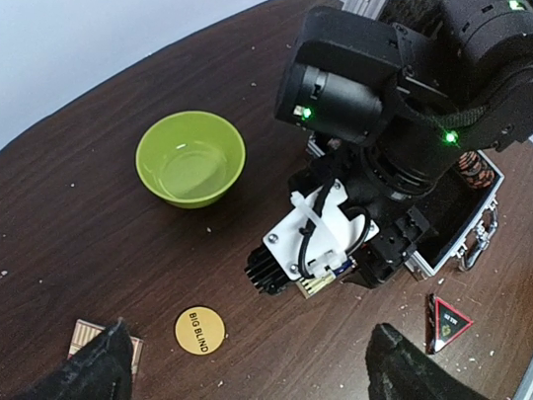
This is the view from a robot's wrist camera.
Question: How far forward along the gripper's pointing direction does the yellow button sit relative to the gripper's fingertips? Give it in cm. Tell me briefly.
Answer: Roughly 14.2 cm.

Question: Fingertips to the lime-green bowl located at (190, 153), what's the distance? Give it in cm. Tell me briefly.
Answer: About 30.8 cm from the lime-green bowl.

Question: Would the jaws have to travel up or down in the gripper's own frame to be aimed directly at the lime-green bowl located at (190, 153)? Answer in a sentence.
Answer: Move the gripper down.

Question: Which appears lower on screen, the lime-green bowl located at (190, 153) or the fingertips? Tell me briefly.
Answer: The fingertips are lower in the picture.

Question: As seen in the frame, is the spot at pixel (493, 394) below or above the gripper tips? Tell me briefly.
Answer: In the frame, the spot at pixel (493, 394) is below the gripper tips.

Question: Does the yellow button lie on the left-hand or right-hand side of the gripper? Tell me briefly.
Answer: Left, no doubt.

